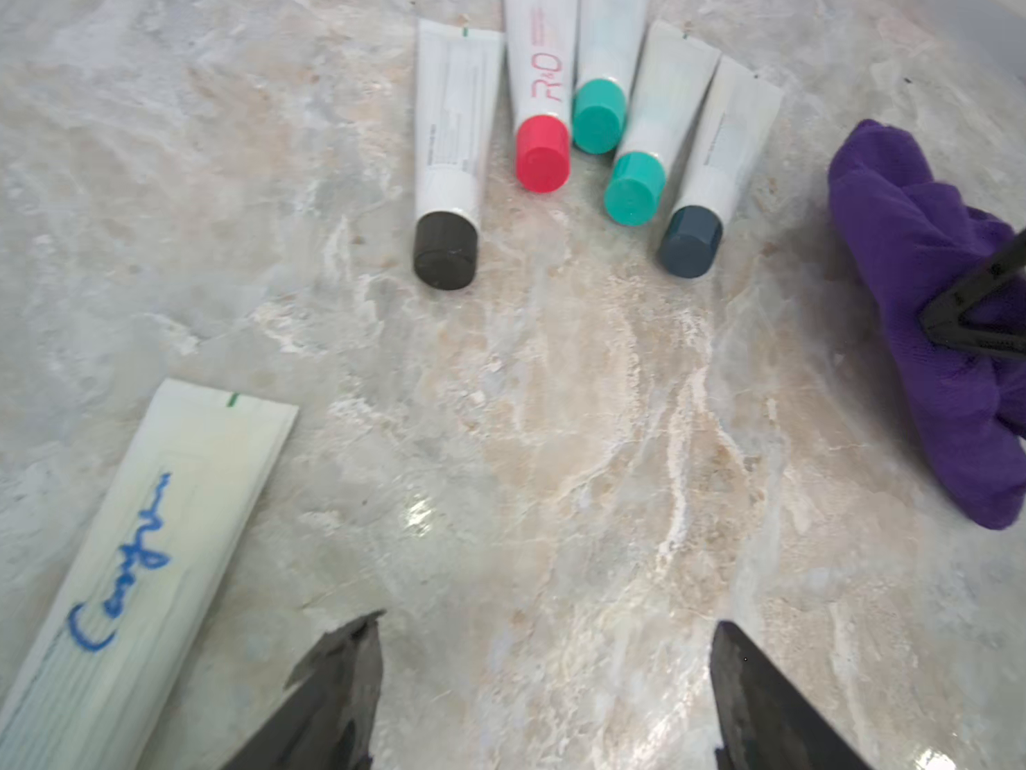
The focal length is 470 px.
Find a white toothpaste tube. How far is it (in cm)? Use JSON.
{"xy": [458, 69], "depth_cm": 24.8}
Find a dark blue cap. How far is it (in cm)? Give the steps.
Position in the image: (690, 245)
Opposite edges: (665, 233), (716, 251)
Apparent size = √((716 − 665)² + (251 − 233)²) = 54 px
Real size ≈ 2.5 cm
Distance from the camera = focal length × real size ÷ apparent size = 470 × 2.5 ÷ 54 = 21.8 cm
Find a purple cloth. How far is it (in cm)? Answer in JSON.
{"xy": [981, 401], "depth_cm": 19.5}
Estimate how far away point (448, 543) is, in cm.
17.9
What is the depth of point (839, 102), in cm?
31.3
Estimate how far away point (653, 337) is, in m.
0.23
